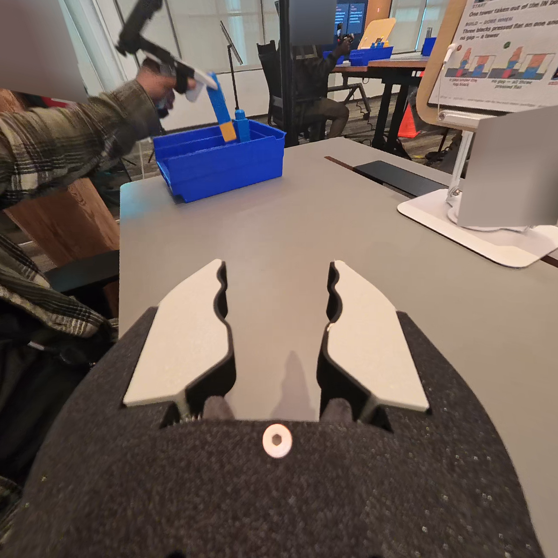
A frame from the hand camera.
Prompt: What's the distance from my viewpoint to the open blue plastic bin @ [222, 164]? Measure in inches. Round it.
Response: about 21 inches

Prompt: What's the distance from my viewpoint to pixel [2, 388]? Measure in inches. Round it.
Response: about 9 inches

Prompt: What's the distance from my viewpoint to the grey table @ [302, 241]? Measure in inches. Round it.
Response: about 16 inches

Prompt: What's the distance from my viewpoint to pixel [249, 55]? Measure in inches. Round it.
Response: about 168 inches

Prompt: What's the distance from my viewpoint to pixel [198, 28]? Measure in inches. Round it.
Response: about 148 inches

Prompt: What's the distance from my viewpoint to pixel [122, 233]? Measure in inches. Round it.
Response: about 19 inches

